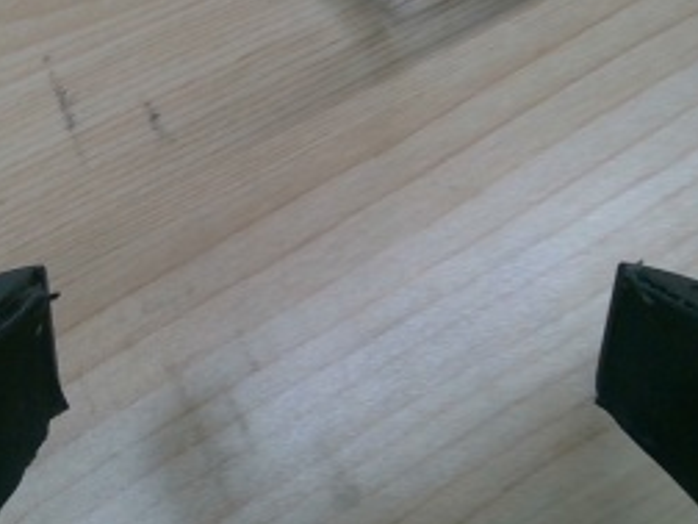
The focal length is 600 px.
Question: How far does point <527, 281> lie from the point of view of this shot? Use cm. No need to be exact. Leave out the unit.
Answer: 14

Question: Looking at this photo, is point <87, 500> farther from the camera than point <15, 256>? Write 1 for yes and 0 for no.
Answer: 0

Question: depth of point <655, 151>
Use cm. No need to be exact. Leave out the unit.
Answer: 15

